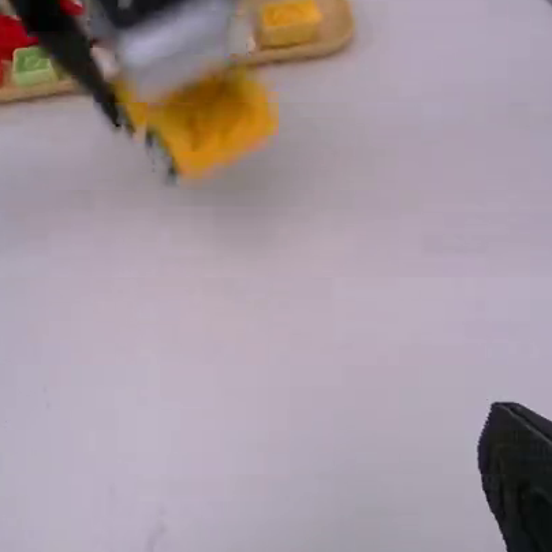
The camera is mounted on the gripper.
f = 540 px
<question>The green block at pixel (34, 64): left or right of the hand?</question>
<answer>Left</answer>
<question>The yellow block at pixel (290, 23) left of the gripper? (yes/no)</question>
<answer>No</answer>
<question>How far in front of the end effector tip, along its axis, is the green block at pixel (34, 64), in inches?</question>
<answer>About 15.2 in</answer>
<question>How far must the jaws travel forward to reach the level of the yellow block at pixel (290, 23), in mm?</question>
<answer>About 403 mm</answer>
